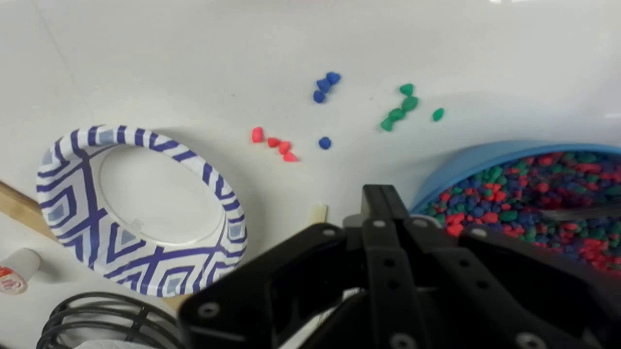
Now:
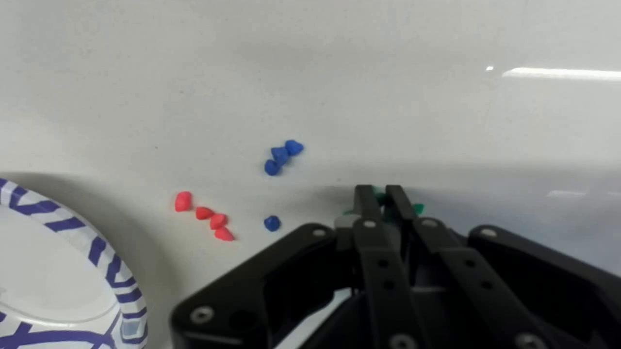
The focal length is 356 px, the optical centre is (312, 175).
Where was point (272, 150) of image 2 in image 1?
[317, 82]
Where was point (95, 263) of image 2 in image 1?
[207, 183]
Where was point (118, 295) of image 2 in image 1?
[224, 205]
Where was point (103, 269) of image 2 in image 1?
[212, 186]
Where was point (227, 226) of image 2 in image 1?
[291, 150]
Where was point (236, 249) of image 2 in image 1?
[301, 168]
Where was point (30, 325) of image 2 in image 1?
[163, 248]
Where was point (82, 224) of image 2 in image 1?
[195, 154]
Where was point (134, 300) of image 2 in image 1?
[235, 208]
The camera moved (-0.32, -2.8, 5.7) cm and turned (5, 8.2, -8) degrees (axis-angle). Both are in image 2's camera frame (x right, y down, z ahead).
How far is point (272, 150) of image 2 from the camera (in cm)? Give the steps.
Match in image 1: (317, 82)
Lens distortion: small
With the camera's turn undone = (317, 82) rotated by (-5, -8.2, 8) degrees = (277, 112)
Disparity in y = 112 − 150 = -38 px
Pixels from centre = 112 − 175 = -63 px
Depth = (focal length × move down − pixels from centre × move ahead) / disparity = (356 × (-2.8) − (-63) × 5.7) / (-38) = (-996.8 − (-359.1)) / (-38) = -637.7 / (-38) = 16.8 cm
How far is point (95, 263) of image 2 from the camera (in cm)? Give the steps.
Match in image 1: (207, 183)
Lens distortion: small
With the camera's turn undone = (207, 183) rotated by (-5, -8.2, 8) degrees = (146, 196)
Disparity in y = 196 − 263 = -67 px
Pixels from centre = 196 − 175 = 21 px
Depth = (focal length × move down − pixels from centre × move ahead) / disparity = (356 × (-2.8) − 21 × 5.7) / (-67) = (-996.8 − 119.7) / (-67) = -1116.5 / (-67) = 16.7 cm
